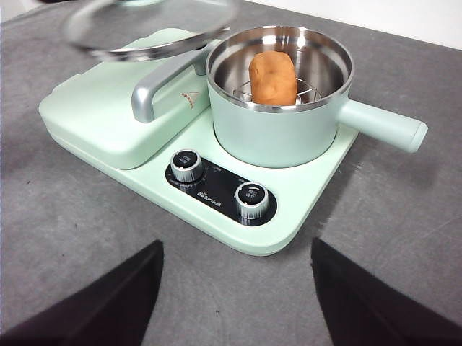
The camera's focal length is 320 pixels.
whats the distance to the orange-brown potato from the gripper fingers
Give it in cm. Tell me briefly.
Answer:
About 25.6 cm from the orange-brown potato.
